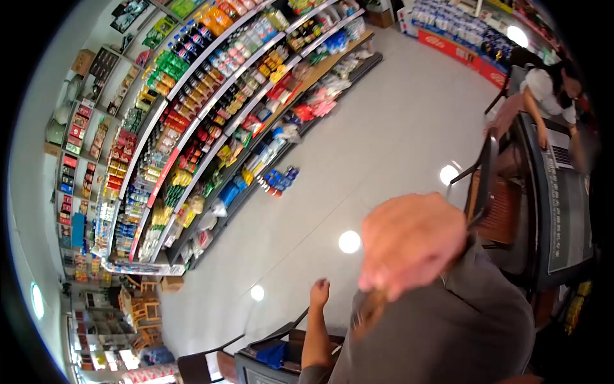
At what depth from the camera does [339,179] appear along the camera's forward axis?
194.4 cm

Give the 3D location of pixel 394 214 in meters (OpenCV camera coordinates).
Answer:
(0.068, 0.013, 0.139)

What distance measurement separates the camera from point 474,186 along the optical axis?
2.462 feet

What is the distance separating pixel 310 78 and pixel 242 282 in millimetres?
2171

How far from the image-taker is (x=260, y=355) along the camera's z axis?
620 mm

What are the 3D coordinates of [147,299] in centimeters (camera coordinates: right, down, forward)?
(-260.9, 166.1, 209.5)

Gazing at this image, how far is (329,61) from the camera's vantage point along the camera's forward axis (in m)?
1.460

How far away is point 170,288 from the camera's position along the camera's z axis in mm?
2006

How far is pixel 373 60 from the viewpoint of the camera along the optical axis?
5.317ft

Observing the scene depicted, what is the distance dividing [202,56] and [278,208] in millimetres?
1422

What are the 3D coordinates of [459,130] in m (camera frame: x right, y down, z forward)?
(1.537, -0.682, 1.434)

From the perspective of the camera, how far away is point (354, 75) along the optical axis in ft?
5.483

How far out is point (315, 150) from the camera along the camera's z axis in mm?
1874

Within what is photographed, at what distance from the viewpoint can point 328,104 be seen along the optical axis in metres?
1.648
